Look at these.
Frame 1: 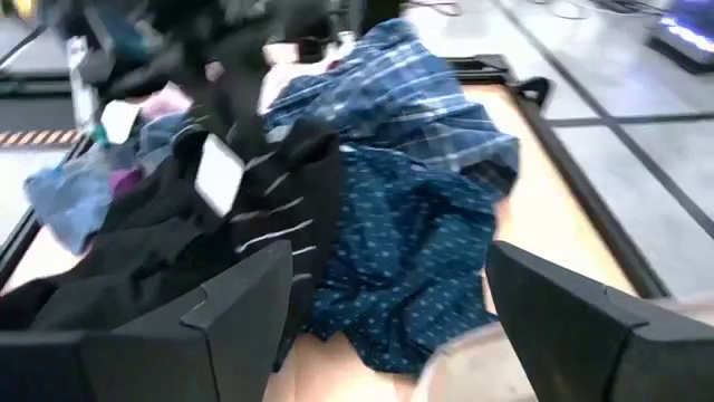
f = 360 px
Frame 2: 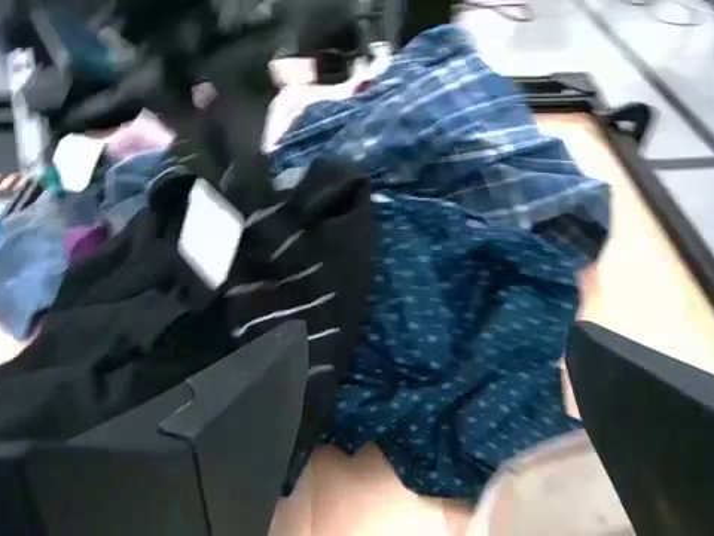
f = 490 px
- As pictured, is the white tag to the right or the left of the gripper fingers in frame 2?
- left
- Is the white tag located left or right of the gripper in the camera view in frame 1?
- left
